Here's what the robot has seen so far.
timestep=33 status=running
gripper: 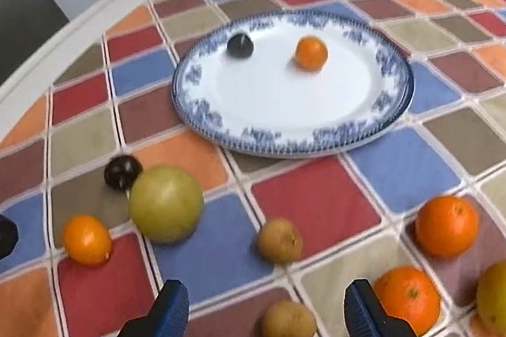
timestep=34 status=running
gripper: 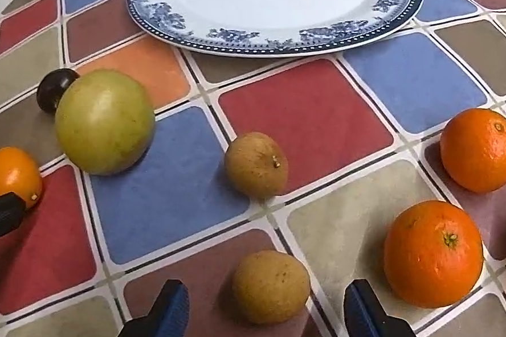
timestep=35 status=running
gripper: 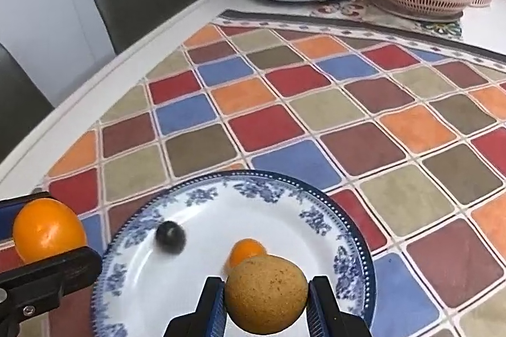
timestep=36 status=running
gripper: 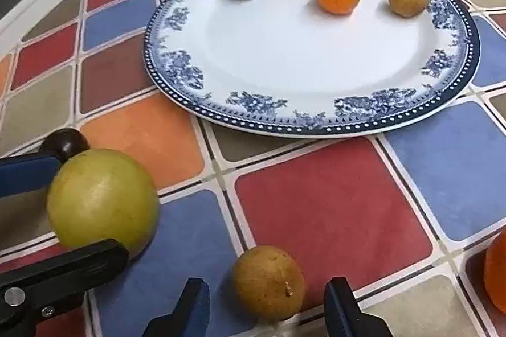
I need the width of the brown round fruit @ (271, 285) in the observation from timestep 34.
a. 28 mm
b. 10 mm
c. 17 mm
a.

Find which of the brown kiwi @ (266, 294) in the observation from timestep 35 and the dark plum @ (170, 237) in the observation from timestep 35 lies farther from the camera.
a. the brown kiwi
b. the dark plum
b.

